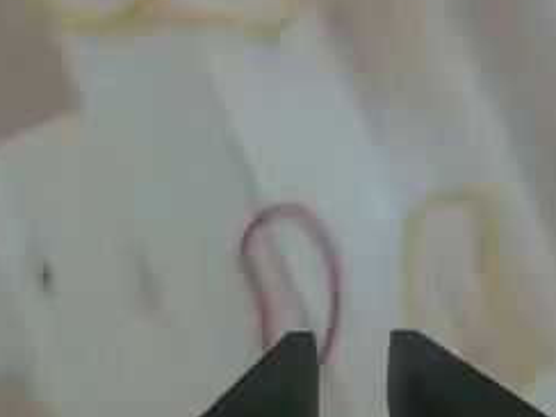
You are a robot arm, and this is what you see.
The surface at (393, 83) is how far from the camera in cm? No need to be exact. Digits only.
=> 27
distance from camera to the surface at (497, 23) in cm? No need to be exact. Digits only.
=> 27
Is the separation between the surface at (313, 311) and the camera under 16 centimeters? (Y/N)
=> N
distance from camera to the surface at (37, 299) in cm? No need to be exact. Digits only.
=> 25
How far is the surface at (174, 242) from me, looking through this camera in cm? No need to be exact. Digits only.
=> 26
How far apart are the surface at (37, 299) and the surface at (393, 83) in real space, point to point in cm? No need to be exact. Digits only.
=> 15
